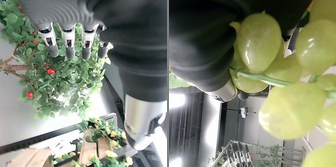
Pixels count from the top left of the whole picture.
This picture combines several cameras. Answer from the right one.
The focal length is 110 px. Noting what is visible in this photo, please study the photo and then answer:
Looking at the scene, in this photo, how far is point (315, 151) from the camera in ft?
0.188

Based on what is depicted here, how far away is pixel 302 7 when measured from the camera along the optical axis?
0.082 m

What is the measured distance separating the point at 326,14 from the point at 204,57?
69 mm

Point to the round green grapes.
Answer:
[289, 111]

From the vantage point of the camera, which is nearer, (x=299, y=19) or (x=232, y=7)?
(x=232, y=7)

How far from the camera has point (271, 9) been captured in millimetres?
76

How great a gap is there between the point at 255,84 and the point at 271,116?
0.033 meters

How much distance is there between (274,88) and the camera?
70 mm

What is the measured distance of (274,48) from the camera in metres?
0.066

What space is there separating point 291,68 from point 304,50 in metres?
0.013

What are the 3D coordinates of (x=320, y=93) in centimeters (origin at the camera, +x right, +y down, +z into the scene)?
(3.3, 0.5, 5.8)

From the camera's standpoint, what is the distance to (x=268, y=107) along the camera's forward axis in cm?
6.5

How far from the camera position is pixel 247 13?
63 millimetres

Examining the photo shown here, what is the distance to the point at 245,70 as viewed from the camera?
0.255 feet

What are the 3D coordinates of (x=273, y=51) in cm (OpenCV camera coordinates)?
(1.2, -1.8, 6.6)

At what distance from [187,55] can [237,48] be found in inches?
1.15

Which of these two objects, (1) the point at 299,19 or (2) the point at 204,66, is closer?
(2) the point at 204,66
